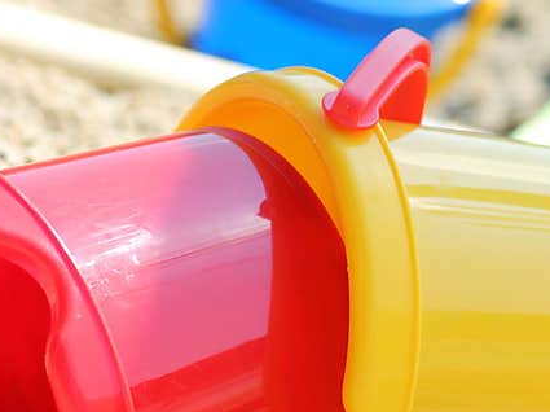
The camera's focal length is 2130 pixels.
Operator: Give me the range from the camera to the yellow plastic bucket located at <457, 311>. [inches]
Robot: 26.2
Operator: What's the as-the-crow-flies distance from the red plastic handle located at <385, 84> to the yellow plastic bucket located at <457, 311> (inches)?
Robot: 2.9
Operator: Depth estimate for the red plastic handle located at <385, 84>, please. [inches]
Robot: 26.3
